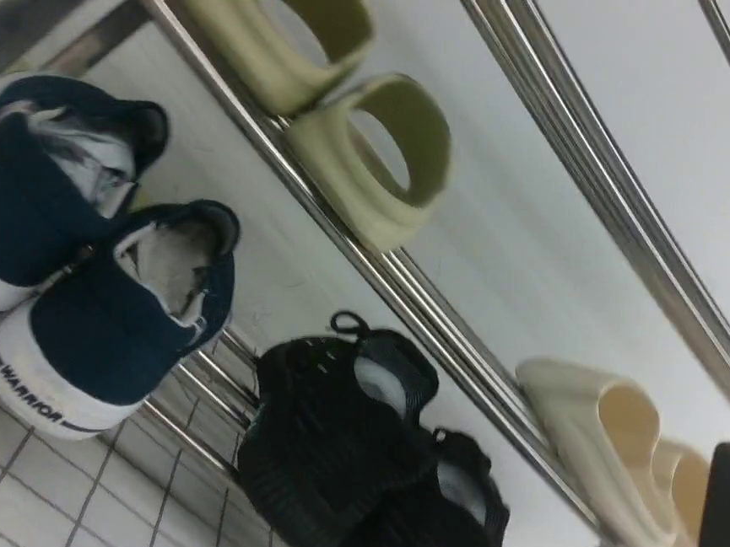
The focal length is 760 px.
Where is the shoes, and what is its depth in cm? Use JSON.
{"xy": [89, 337], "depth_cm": 32.8}
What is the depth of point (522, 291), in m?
0.802
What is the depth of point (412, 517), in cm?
44.0
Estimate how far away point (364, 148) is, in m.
0.384
